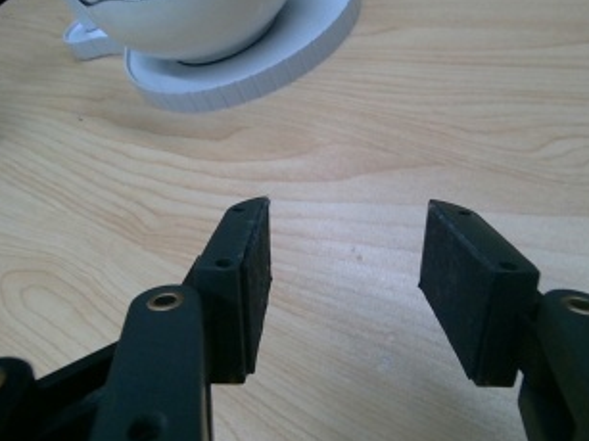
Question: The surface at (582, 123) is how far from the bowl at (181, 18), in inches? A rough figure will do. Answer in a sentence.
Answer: The direct distance between the bowl at (181, 18) and the surface at (582, 123) works out to 7 in.

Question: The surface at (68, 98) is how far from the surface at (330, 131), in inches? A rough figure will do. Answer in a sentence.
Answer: The direct distance between the surface at (330, 131) and the surface at (68, 98) works out to 9 in.

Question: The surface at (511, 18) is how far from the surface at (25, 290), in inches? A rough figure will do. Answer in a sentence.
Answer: The direct distance between the surface at (25, 290) and the surface at (511, 18) works out to 11 in.

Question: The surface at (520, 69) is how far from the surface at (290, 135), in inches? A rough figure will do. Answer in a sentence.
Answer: The direct distance between the surface at (290, 135) and the surface at (520, 69) works out to 5 in.

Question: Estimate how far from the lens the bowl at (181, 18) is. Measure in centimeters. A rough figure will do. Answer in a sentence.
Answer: The z-distance from the camera to the bowl at (181, 18) is 21 cm.

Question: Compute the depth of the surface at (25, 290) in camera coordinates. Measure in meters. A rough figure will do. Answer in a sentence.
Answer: The camera sees the surface at (25, 290) at a depth of 0.21 m.

